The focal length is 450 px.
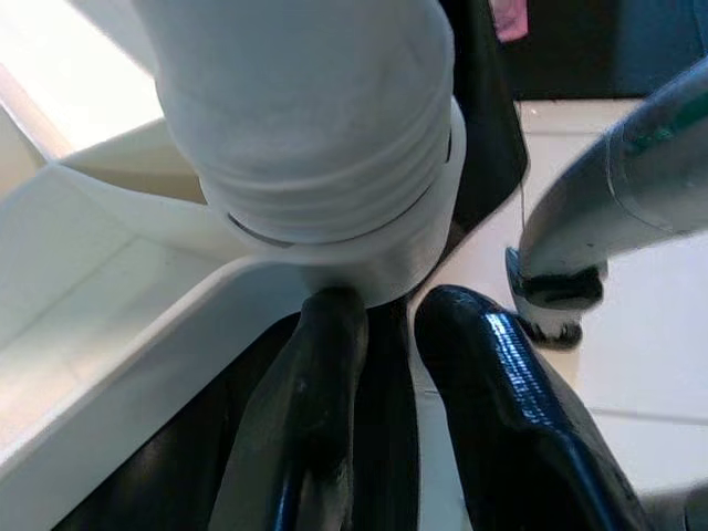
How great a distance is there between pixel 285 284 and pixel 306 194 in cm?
2.7

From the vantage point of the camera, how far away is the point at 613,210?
13.82 inches

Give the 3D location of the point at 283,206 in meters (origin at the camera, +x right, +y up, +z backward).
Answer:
(-0.011, 0.009, -0.070)

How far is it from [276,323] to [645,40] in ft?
3.508

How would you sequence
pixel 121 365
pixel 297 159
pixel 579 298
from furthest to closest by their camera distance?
pixel 579 298
pixel 121 365
pixel 297 159

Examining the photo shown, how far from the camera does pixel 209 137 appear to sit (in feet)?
0.218

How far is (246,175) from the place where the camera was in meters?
0.067

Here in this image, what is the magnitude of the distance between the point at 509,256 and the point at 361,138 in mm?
571

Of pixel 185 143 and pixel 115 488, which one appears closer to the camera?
pixel 185 143

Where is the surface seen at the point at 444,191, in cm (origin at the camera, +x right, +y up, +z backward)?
(1.6, 1.4, -8.4)

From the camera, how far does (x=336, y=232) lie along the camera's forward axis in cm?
7.6

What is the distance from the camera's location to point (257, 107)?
6.2 cm

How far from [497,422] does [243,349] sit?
0.065m

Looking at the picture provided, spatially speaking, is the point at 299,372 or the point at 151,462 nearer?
the point at 299,372

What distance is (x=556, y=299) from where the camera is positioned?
1.709 feet

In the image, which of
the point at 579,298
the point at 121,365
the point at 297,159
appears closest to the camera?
the point at 297,159

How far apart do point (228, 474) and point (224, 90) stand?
5.4 cm

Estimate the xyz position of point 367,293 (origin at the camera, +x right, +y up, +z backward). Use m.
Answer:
(0.002, -0.006, -0.095)

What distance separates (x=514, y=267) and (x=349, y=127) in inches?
21.41

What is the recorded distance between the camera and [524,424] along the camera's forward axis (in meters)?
0.060

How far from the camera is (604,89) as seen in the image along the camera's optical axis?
86.0 cm

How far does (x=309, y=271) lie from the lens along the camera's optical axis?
0.274 feet

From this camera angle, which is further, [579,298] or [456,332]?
[579,298]
